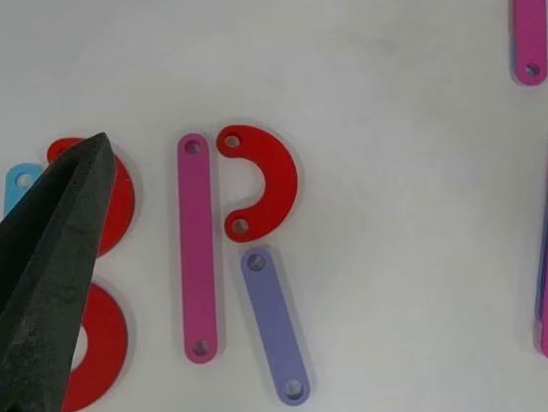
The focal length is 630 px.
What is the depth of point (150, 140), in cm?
37.1
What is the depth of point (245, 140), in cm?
37.3
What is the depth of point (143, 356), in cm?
33.8
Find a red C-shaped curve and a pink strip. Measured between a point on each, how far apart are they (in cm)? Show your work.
Red C-shaped curve: at (246, 143), depth ≈ 37.2 cm
Pink strip: at (199, 287), depth ≈ 34.5 cm
Gap across the image ≈ 8.4 cm
Depth gap = 37.2 − 34.5 = 2.7 cm
Total distance = √(gap across the image² + depth gap²) = √(8.4² + 2.7²) = 8.8 cm
